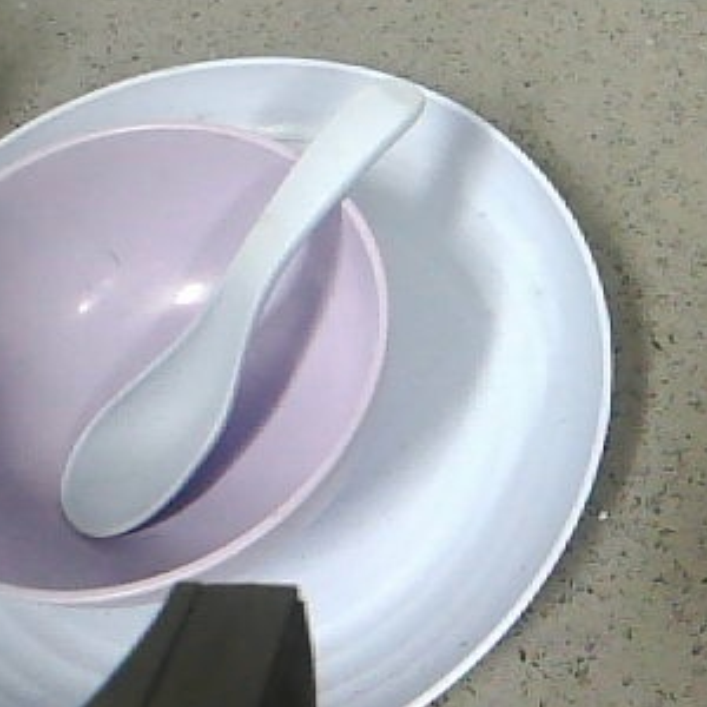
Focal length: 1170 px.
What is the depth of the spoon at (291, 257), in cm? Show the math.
Physical size ≈ 15.0 cm
Edges: (78, 527), (421, 94)
Size in the image = √((421 - 78)² + (527 - 94)²) = 552 px
Depth = focal length × physical size / size in the image = 1170 × 15.0 / 552 = 31.8 cm
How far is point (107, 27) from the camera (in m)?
0.43
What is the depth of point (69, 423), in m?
0.34
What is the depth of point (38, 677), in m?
0.30
